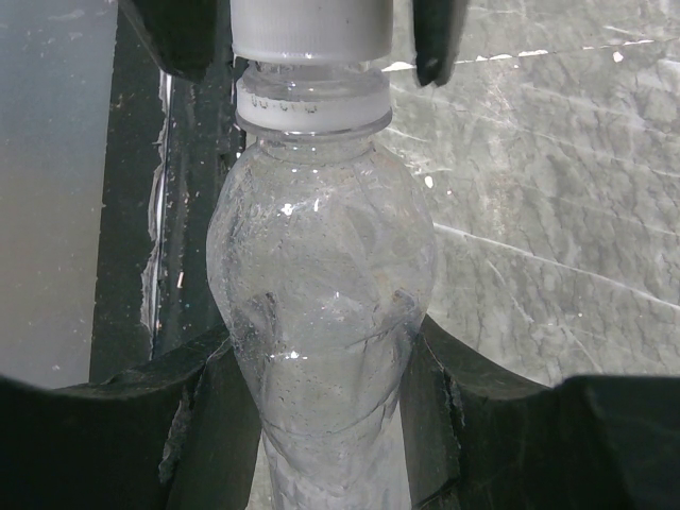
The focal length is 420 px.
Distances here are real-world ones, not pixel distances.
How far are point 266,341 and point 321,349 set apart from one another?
0.012 m

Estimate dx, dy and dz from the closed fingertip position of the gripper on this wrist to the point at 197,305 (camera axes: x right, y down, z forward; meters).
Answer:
(-0.103, 0.019, 0.151)

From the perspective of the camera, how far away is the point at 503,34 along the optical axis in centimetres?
28.2

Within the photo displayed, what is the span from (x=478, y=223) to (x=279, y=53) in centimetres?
22.1

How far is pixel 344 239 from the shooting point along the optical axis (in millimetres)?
84

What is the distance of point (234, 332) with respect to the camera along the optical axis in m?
0.092

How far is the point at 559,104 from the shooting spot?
10.55 inches

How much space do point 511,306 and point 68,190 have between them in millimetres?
347

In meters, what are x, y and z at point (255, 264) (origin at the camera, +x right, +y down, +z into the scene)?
(-0.019, 0.002, 0.084)

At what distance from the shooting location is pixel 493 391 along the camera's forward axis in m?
0.066

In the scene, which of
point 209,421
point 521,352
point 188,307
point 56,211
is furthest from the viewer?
point 56,211

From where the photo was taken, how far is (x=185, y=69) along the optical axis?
0.265 ft

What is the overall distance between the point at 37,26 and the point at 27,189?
151 millimetres

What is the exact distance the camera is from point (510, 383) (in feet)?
0.241

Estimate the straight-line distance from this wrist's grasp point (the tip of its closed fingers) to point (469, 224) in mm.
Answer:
151

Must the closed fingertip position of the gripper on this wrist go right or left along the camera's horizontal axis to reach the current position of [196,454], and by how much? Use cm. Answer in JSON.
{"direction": "left", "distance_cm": 2.2}

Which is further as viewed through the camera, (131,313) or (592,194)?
(131,313)

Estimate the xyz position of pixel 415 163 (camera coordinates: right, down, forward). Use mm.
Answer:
(46, -61, 282)

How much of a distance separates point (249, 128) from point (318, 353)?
47 mm

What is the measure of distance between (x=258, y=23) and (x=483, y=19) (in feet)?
0.896

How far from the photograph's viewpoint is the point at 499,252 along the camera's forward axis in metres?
0.263

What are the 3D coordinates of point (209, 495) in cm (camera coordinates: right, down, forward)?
(-2.8, 4.9, 8.3)

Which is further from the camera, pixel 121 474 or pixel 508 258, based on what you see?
pixel 508 258

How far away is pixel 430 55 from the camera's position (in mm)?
66

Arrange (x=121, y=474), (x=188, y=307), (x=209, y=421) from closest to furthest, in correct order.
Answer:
(x=121, y=474) → (x=209, y=421) → (x=188, y=307)

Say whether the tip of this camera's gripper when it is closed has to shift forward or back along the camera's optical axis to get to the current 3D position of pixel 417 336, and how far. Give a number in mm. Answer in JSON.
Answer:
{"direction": "back", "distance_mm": 47}

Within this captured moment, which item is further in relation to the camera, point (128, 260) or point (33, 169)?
point (33, 169)
